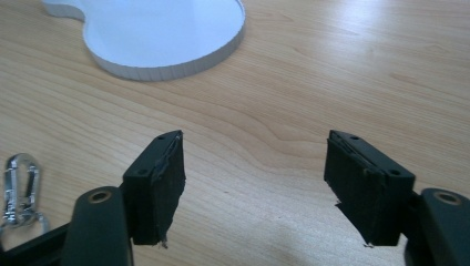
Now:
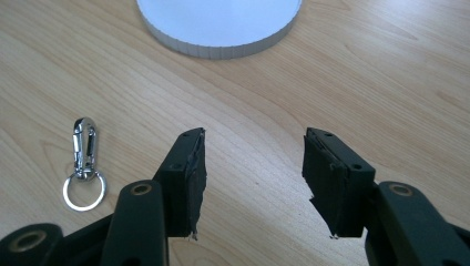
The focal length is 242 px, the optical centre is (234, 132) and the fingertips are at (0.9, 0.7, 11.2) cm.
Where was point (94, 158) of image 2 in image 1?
[34, 199]
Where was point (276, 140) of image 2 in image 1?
[241, 144]
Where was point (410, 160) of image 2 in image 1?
[389, 140]
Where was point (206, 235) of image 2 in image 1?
[173, 263]
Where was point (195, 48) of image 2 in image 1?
[146, 71]
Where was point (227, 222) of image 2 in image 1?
[197, 242]
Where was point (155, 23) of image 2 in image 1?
[103, 55]
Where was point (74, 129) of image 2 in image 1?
[7, 166]
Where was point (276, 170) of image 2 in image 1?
[246, 175]
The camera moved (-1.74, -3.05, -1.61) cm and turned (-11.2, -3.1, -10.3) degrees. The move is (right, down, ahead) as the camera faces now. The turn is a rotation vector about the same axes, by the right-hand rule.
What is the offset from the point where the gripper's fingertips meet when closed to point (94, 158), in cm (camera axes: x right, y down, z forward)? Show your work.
Match in image 1: (34, 199)
Lens distortion: small
Without the rotation = (34, 199) rotated by (11.2, 3.1, 10.3) degrees = (55, 116)
Disparity in y = 116 - 158 = -42 px
Pixels from centre = 116 - 132 = -16 px
Depth = (focal length * move down - pixels from centre * move ahead) / disparity = (242 * (-3.05) - (-16) * (-1.61)) / (-42) = (-738.1 - 25.76) / (-42) = -763.86 / (-42) = 18.2 cm
Right of the camera = (x - centre x) * depth / focal length = (94 - 234) * 18.2 / 242 = -10.5 cm
Down from the camera = (y - centre y) * depth / focal length = (158 - 132) * 18.2 / 242 = 2.0 cm
Offset = (right, down, depth) - fingertips = (-10.5, 2.0, 18.2) - (0.9, 0.7, 11.2) = (-11.4, 1.3, 7.0) cm
Is that point where the fingertips would close? no
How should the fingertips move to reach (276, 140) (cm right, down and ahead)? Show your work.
Match in image 1: (241, 144)
Lens distortion: small
Without the rotation = (241, 144) rotated by (11.2, 3.1, 10.3) degrees = (256, 99)
Disparity in y = 99 - 140 = -41 px
Pixels from centre = 99 - 132 = -33 px
Depth = (focal length * move down - pixels from centre * move ahead) / disparity = (242 * (-3.05) - (-33) * (-1.61)) / (-41) = (-738.1 - 53.13) / (-41) = -791.23 / (-41) = 19.3 cm
Right of the camera = (x - centre x) * depth / focal length = (276 - 234) * 19.3 / 242 = 3.3 cm
Down from the camera = (y - centre y) * depth / focal length = (140 - 132) * 19.3 / 242 = 0.6 cm
Offset = (right, down, depth) - fingertips = (3.3, 0.6, 19.3) - (0.9, 0.7, 11.2) = (2.4, -0.1, 8.1) cm
Is that point where the fingertips would close? no
